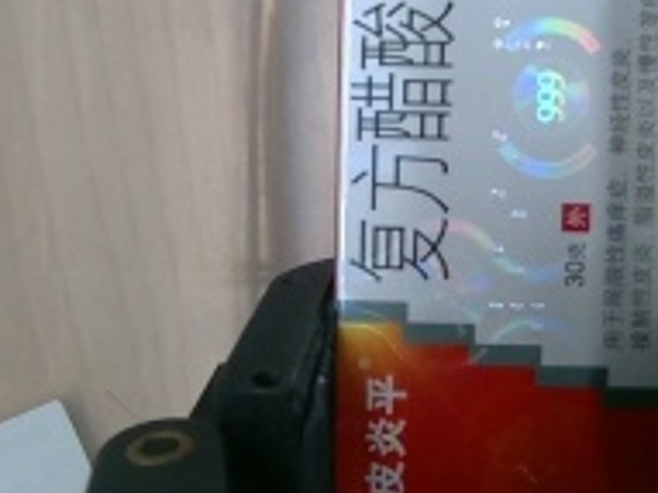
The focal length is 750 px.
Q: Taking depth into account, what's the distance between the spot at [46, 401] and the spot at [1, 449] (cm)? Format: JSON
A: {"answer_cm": 1.0}
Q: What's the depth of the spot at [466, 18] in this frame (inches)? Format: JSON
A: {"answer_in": 3.0}
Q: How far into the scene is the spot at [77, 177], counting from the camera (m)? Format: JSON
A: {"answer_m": 0.118}
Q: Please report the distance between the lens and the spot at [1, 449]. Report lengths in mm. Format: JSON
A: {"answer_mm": 120}
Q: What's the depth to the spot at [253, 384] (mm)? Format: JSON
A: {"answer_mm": 70}
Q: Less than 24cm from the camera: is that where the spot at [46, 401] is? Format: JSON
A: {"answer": true}
